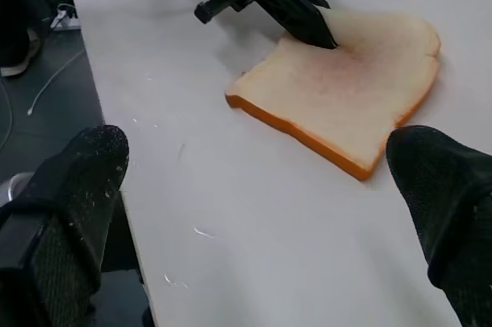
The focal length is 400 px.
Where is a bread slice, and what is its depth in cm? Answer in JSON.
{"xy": [338, 100], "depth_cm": 24.5}
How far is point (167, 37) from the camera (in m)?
0.32
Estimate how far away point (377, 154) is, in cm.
22.0
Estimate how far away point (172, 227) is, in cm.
21.7
